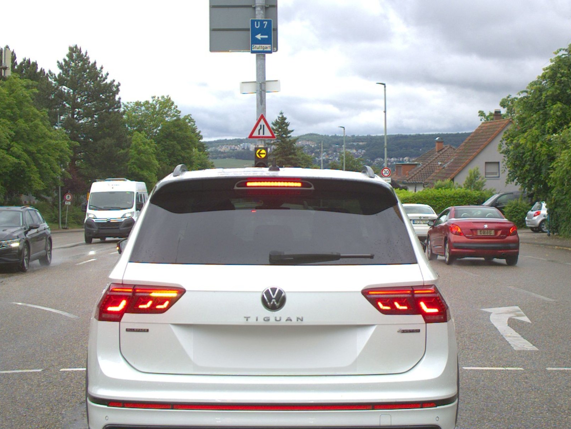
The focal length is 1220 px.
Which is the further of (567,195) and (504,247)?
(567,195)

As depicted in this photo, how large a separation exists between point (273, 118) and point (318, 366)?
1192 inches

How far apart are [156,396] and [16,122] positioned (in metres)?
64.9

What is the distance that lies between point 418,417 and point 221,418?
0.86 meters

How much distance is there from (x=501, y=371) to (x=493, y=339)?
2.56m

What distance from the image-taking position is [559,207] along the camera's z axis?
4873 centimetres

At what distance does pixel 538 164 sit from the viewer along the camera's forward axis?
47.5 meters

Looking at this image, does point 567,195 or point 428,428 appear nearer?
point 428,428

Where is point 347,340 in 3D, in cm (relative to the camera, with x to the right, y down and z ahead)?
(28, 55, 544)

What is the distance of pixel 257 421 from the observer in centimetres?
530

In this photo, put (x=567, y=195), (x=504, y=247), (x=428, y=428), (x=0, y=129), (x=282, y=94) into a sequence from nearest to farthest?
(x=428, y=428)
(x=504, y=247)
(x=282, y=94)
(x=567, y=195)
(x=0, y=129)

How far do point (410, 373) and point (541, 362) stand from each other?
6370 millimetres

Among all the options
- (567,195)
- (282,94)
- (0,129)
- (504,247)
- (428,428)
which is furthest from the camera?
(0,129)

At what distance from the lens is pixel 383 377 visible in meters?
5.41

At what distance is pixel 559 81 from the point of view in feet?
158

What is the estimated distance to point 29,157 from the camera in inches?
2906

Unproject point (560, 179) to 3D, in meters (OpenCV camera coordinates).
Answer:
(10.61, -1.33, 47.09)

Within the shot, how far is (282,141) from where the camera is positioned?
116 ft

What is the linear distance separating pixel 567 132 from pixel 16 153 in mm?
37286

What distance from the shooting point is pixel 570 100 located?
47500 mm

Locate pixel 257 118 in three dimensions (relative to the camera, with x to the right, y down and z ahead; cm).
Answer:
(-80, -276, 3529)

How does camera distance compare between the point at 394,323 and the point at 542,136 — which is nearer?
the point at 394,323

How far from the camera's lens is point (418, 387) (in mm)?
5373
